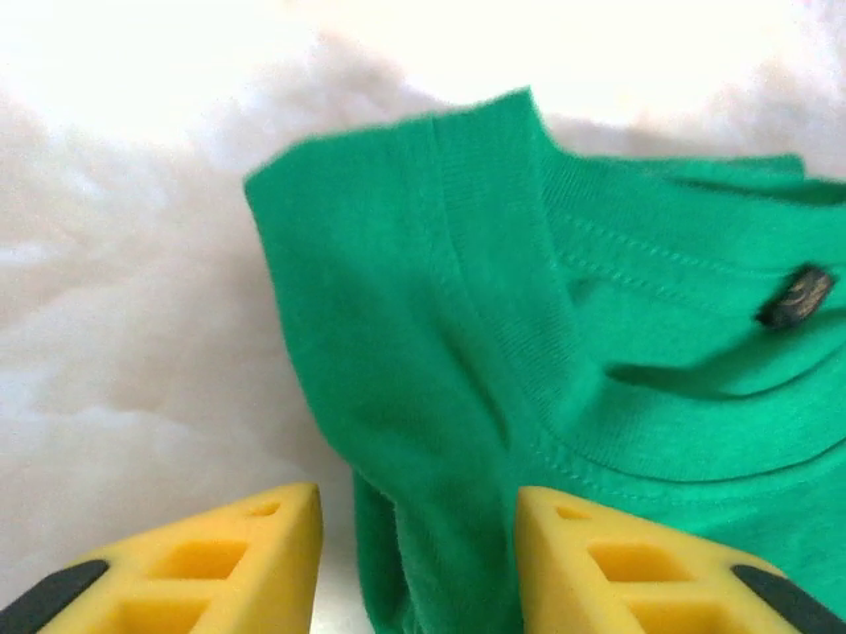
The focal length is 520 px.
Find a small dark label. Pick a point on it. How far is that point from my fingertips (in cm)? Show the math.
Where the fingertips would meet: pixel (418, 511), depth ≈ 9.4 cm
Small dark label: pixel (796, 295), depth ≈ 12.3 cm
Forward = object depth − fingertip depth = 12.3 − 9.4 = 2.9 cm
Right of the fingertips ≈ 9.1 cm
Down from the fingertips ≈ -4.1 cm
Distance = √(forward² + right² + down²) = √(2.9² + 9.1² + (-4.1)²) = 10.4 cm
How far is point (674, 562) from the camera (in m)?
0.07
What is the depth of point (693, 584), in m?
0.06
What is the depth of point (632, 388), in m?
0.12
